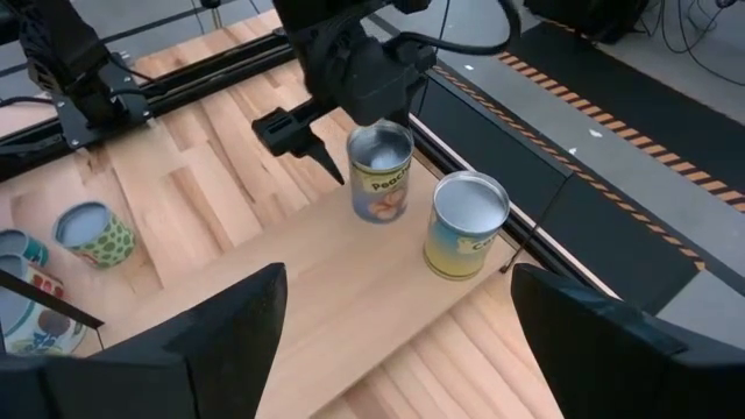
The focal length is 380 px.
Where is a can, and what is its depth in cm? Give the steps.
Location: (472, 199)
Edges: (430, 219), (497, 231)
Size in the image = √((497 − 430)² + (231 − 219)²) = 68 px
Real size ≈ 5.9 cm
Distance = focal length × real size ÷ size in the image = 380 × 5.9 ÷ 68 = 33.0 cm
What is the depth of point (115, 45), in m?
2.210
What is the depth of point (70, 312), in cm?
35.0
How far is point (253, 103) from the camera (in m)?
0.639
